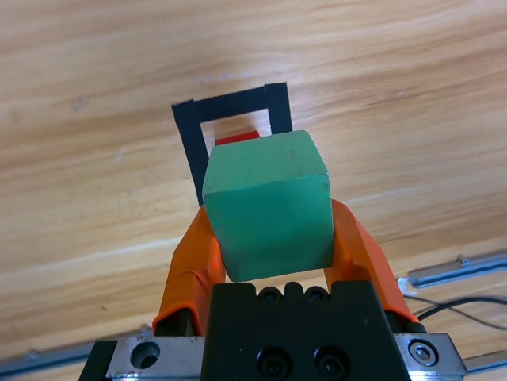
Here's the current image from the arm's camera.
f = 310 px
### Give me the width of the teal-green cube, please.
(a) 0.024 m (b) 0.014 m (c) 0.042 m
(c)

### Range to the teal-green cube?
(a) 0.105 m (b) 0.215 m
(a)

